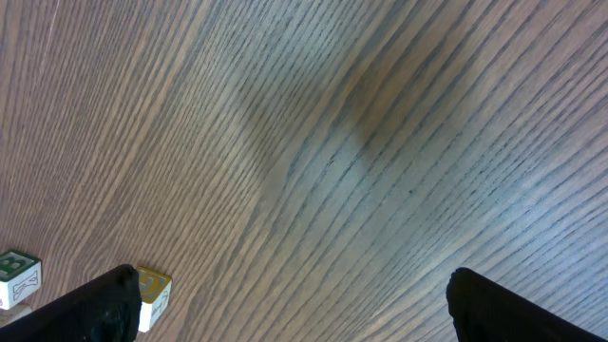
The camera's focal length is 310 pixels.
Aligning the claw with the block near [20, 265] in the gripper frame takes 9.4 inches to the left and 4.3 inches down.
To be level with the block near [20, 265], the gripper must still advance 5.0 inches.
